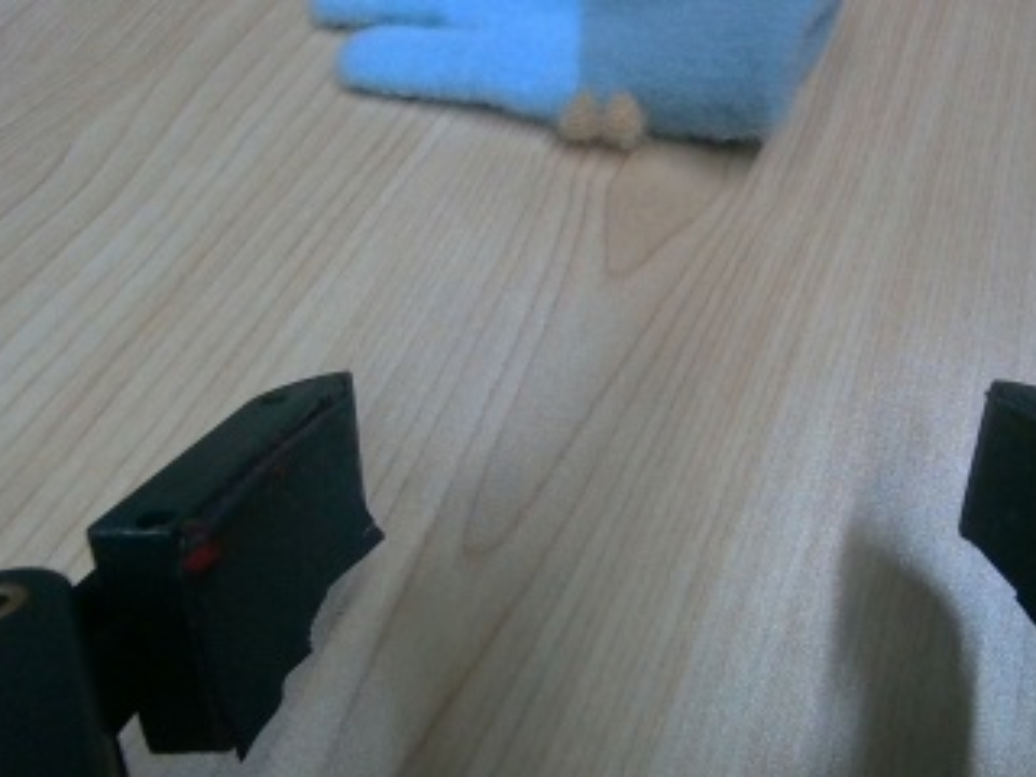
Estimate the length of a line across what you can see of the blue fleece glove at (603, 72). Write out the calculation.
True size ≈ 10.5 cm
Edges: (341, 72), (804, 72)
Size in the image = 804 - 341 = 463 px
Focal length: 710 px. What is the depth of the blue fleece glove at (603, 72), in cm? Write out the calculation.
Distance = focal length · true size / size in the image = 710 · 10.5 / 463 = 16.1 cm
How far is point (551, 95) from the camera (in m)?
0.152
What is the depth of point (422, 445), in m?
0.118
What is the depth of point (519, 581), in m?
0.106
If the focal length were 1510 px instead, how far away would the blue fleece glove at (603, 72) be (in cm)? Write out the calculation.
Distance = focal length · true size / size in the image = 1510 · 10.5 / 463 = 34.2 cm
